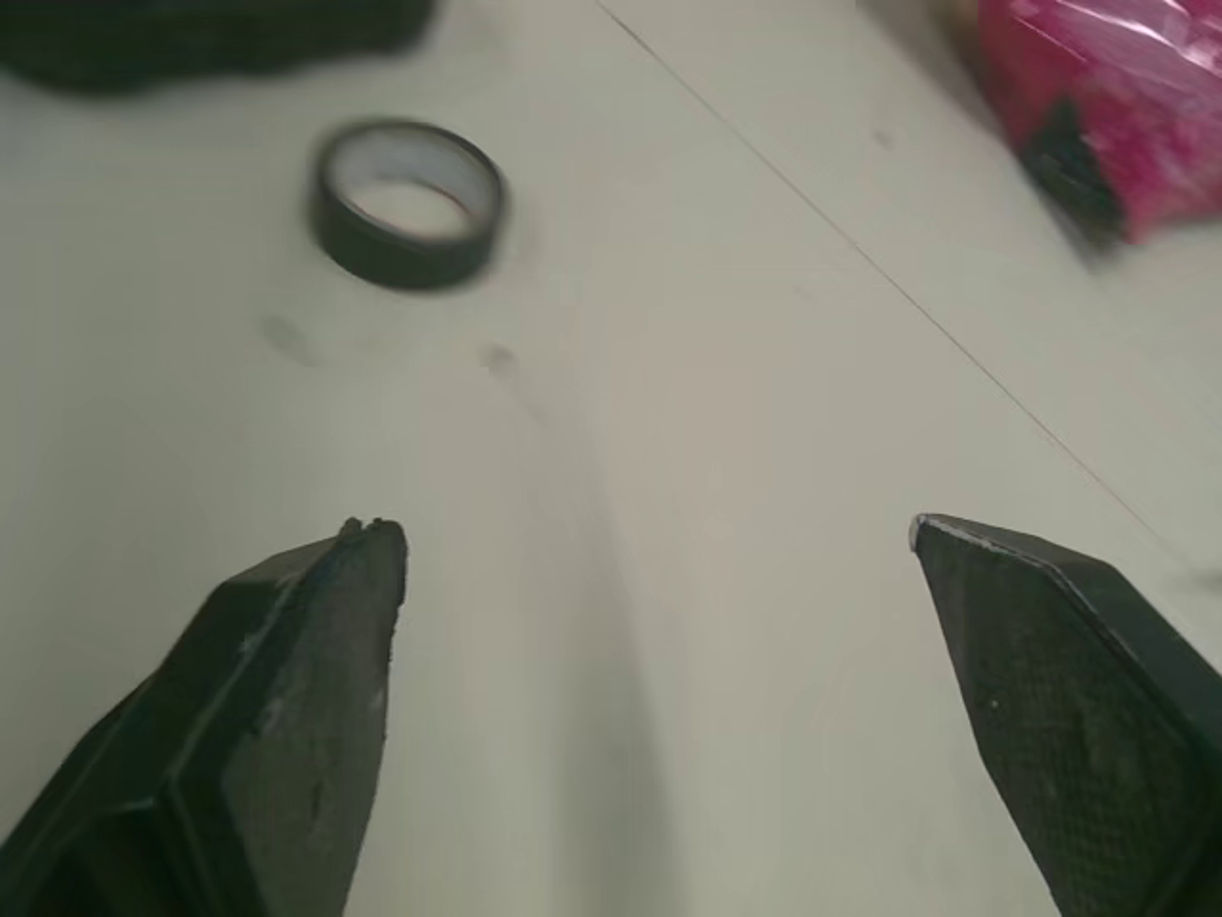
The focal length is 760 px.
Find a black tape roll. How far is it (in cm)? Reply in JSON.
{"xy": [388, 151], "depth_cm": 20.8}
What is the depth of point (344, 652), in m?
0.075
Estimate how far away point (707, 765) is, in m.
0.154
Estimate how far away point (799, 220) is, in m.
0.272
